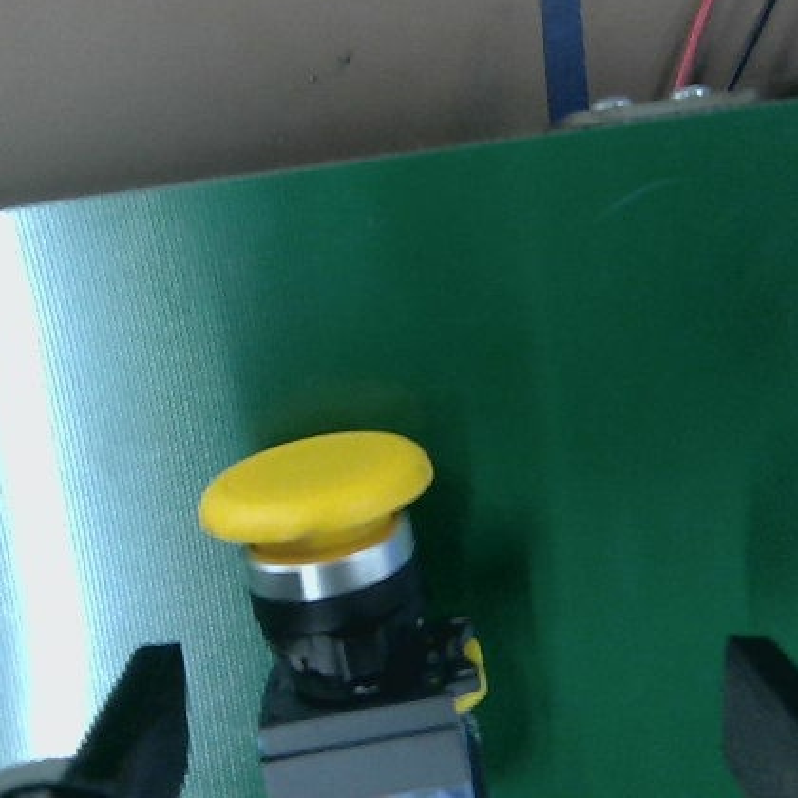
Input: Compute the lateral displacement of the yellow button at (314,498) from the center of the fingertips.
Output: 2.3 cm to the left.
